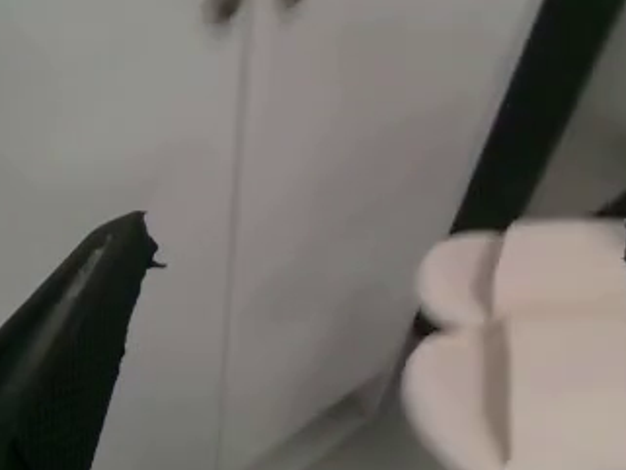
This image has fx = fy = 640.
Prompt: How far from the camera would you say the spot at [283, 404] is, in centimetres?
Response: Approx. 55.2 cm.

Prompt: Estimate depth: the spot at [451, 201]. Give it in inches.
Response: Approx. 22.9 in.

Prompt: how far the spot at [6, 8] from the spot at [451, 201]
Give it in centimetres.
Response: Approx. 42.0 cm.

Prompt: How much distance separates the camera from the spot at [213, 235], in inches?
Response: Approx. 14.9 in.

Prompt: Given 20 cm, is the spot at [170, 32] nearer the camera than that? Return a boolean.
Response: False

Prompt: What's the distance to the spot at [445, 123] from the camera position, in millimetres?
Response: Approx. 510 mm.

